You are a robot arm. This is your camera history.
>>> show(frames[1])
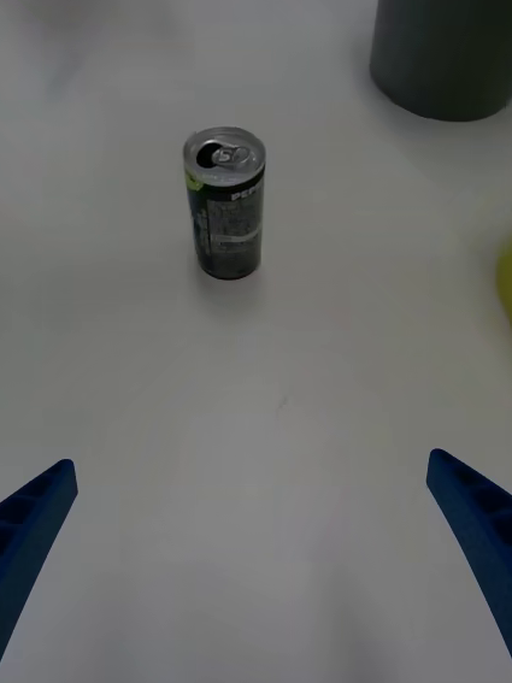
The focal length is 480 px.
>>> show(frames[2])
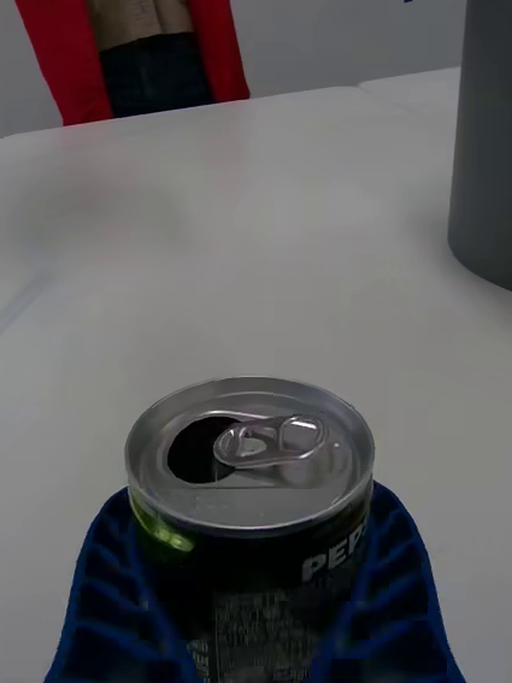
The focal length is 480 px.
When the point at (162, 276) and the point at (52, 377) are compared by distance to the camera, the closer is the point at (52, 377).
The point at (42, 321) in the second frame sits 31.6 centimetres from the camera.
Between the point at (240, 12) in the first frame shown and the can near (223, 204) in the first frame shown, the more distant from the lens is the point at (240, 12) in the first frame shown.
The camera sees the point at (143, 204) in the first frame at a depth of 39.6 centimetres.
